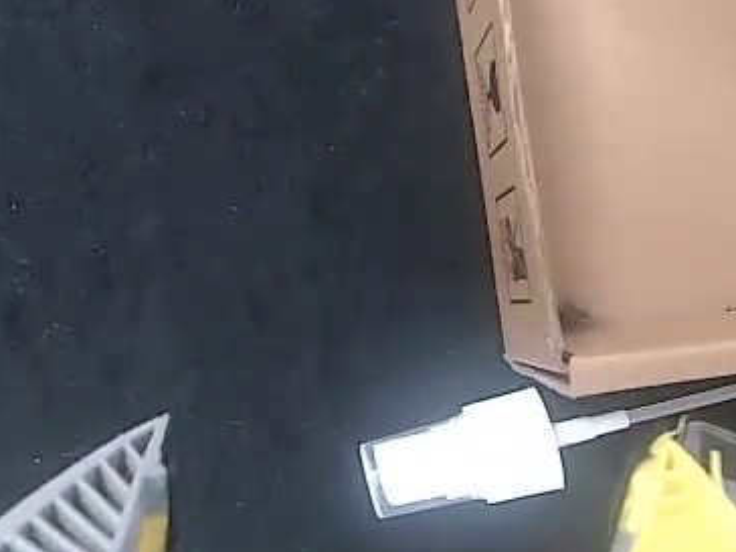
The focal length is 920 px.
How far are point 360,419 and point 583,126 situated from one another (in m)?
0.086

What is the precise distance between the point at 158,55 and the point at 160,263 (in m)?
0.050

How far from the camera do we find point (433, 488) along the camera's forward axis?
213 millimetres

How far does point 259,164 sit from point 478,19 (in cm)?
5.9

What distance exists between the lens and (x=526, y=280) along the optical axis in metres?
0.188

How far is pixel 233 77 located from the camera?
21.8cm

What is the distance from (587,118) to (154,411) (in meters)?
0.122

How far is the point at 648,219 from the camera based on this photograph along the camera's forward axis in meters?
0.219

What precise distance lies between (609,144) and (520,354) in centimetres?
5.6

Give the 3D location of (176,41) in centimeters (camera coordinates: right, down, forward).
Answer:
(-4.6, -5.6, 21.8)

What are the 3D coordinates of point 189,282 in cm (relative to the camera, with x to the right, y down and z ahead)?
(-4.3, 0.1, 21.7)

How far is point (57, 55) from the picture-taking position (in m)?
0.217

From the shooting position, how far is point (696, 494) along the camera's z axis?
11.9 centimetres

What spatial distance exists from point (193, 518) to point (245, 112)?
98 millimetres

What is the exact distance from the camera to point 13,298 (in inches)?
8.43

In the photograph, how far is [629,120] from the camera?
22.1 cm

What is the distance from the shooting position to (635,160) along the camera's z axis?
0.220 metres

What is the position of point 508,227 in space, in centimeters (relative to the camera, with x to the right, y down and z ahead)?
(3.0, -1.0, 19.9)
